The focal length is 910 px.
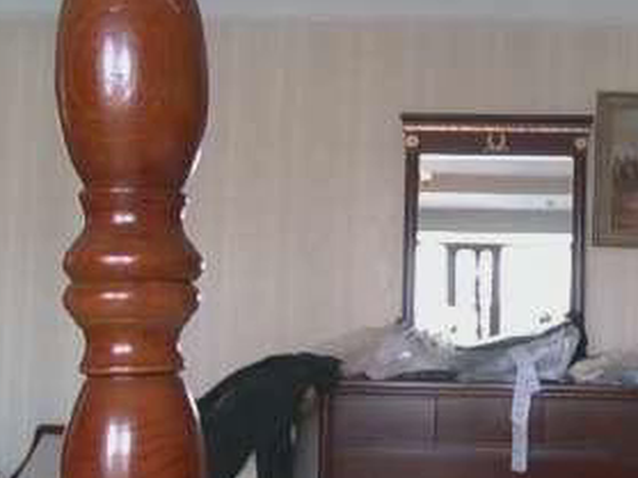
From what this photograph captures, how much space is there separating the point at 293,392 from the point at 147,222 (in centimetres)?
233.9

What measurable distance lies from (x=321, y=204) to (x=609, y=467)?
1.544 metres

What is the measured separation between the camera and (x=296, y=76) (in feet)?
12.405

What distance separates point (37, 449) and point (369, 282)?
1452 millimetres

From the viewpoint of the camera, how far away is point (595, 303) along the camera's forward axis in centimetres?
344.3

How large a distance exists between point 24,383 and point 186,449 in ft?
11.619

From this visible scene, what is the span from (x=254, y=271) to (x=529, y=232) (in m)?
1.110

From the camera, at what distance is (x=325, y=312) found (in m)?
3.651

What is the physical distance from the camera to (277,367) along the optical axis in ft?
9.521

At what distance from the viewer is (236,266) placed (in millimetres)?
3744

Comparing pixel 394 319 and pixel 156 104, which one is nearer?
pixel 156 104

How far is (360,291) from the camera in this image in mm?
3632

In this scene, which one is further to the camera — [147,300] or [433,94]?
[433,94]

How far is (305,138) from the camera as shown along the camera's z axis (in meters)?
3.745

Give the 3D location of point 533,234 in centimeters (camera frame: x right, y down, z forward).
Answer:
(84.3, -1.9, 347.9)

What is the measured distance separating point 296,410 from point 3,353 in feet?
5.281

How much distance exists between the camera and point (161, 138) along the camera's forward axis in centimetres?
53.5

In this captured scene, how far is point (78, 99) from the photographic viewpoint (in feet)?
1.729

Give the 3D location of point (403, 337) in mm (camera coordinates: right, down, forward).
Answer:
(299, 346, 3156)

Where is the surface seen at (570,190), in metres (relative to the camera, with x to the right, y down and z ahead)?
(0.986, -0.191, 3.467)

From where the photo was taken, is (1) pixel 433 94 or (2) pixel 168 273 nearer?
(2) pixel 168 273
